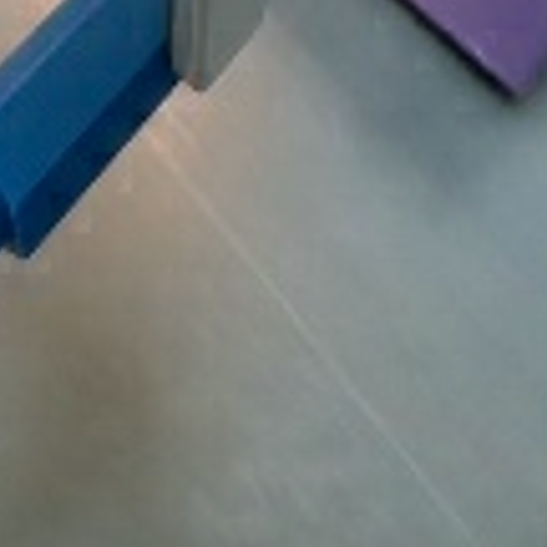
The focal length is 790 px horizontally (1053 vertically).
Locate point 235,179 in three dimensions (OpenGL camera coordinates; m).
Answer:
(-0.011, 0.021, -0.234)

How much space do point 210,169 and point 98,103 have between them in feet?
0.314

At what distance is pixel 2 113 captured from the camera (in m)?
0.129

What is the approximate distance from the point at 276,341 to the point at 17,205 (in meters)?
0.097

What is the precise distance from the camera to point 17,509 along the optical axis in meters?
0.183

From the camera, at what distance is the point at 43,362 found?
19.8 cm

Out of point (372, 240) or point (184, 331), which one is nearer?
point (184, 331)

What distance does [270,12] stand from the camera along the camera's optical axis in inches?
10.45

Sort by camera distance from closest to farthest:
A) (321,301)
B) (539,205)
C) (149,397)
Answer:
(149,397), (321,301), (539,205)

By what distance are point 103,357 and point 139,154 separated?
0.051m

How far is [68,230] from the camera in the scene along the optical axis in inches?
8.50

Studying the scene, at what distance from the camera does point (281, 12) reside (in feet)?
0.873

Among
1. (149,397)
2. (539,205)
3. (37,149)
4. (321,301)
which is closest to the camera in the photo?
(37,149)

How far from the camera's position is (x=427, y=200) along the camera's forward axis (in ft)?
0.804

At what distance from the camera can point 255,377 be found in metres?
0.210

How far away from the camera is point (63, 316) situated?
0.671 feet

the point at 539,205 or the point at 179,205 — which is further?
the point at 539,205

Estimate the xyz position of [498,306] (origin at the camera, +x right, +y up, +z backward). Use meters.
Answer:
(0.060, -0.006, -0.234)

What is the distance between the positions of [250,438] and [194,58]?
85 mm

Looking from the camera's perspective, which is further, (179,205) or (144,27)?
(179,205)

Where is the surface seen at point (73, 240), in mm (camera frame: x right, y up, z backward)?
(-55, 7, -215)

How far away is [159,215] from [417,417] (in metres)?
0.079
